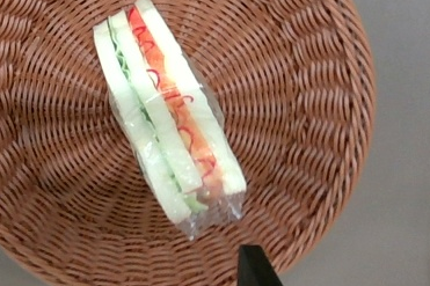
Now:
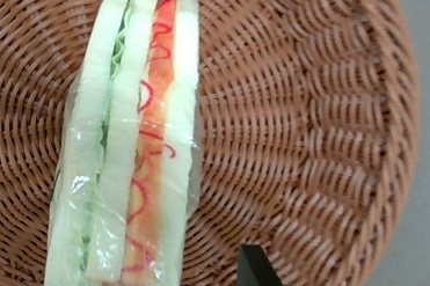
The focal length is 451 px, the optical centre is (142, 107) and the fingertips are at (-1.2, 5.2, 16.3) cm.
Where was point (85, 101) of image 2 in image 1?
[122, 103]
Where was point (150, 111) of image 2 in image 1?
[163, 84]
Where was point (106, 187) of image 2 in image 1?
[164, 141]
